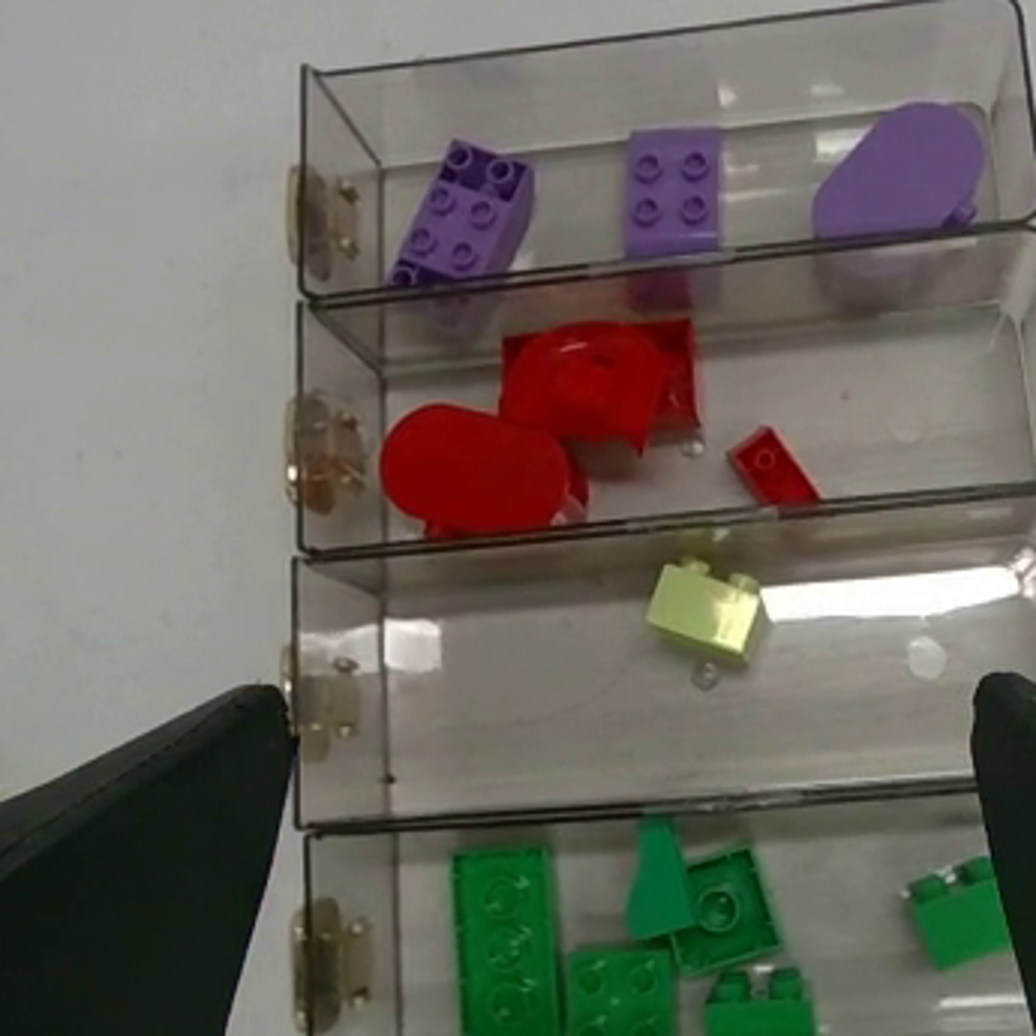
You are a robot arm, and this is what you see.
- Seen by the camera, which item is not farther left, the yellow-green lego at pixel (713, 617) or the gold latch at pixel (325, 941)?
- The yellow-green lego
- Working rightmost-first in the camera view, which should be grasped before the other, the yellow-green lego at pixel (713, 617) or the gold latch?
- The yellow-green lego
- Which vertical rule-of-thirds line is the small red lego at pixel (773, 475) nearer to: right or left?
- Right
